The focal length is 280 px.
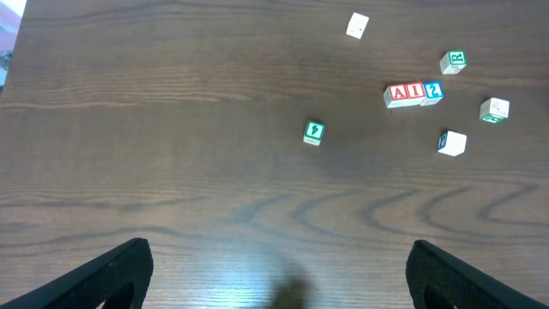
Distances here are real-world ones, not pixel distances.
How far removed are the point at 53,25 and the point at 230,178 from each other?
0.531 m

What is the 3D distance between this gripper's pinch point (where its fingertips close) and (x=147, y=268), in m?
0.044

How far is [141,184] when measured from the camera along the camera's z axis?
0.496 metres

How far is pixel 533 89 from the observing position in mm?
502

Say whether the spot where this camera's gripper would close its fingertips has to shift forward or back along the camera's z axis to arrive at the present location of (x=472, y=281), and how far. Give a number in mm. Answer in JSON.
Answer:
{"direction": "back", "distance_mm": 30}

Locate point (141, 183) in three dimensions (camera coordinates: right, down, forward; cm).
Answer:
(-24.2, 5.1, 49.7)

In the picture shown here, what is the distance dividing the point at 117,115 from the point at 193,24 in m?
0.242

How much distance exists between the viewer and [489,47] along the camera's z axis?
0.529 metres

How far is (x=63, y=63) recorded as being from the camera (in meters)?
0.574

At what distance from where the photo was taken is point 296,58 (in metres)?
0.545

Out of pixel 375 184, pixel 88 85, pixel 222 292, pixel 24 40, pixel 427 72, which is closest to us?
pixel 222 292

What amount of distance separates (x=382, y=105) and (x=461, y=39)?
0.705ft

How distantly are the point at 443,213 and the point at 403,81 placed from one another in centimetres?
24.6

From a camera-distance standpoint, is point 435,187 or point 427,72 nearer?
point 435,187

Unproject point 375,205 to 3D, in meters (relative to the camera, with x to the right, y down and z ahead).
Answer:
(0.165, 0.085, 0.464)

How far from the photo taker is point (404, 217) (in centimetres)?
45.7

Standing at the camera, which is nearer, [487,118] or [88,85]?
[487,118]

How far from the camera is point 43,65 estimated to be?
1.887ft

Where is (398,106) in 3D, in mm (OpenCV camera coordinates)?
(220, -88, 500)

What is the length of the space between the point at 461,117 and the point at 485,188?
129 mm

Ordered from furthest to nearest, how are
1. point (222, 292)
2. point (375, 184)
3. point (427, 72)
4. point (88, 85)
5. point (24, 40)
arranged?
point (24, 40) > point (88, 85) > point (427, 72) > point (375, 184) > point (222, 292)

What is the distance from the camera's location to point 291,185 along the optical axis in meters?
0.481

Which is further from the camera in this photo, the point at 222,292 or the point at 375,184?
the point at 375,184

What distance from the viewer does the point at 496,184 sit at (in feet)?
1.517

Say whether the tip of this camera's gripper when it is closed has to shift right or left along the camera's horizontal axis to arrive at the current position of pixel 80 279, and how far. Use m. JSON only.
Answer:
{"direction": "left", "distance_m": 0.045}

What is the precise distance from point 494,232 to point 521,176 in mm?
109

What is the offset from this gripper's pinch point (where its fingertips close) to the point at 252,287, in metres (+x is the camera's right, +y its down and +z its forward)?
(-0.037, 0.177, 0.347)
